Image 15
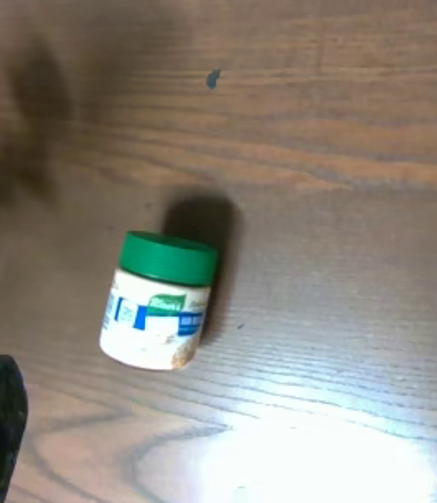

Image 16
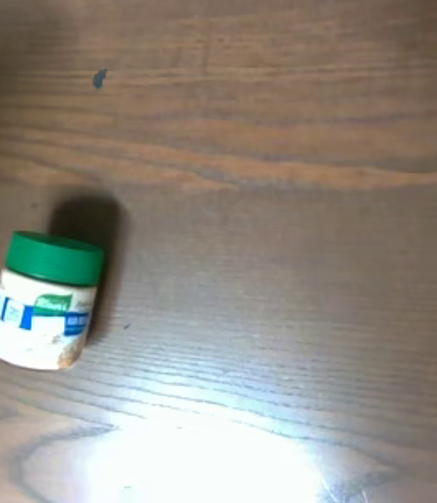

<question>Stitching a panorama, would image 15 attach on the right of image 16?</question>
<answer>no</answer>
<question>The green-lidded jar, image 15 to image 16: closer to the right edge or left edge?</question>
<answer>left edge</answer>
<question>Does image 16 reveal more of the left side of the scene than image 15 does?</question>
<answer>no</answer>
